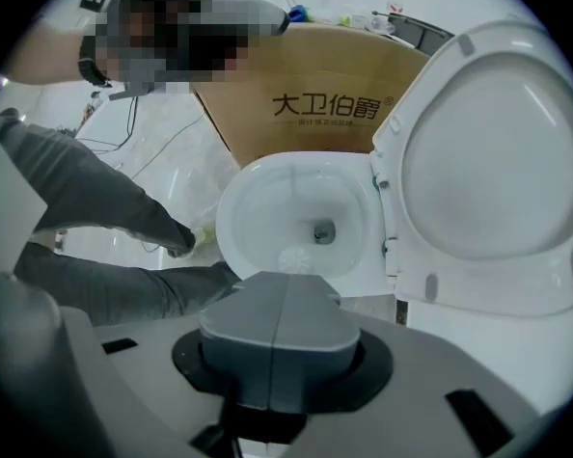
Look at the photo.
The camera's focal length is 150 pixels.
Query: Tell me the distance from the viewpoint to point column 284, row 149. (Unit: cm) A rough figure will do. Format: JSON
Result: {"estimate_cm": 58}
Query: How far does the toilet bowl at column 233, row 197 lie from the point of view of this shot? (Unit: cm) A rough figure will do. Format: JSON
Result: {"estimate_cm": 36}
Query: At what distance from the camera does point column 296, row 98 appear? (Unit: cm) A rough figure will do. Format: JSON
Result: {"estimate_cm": 36}
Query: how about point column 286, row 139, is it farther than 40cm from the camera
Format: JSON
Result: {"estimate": true}
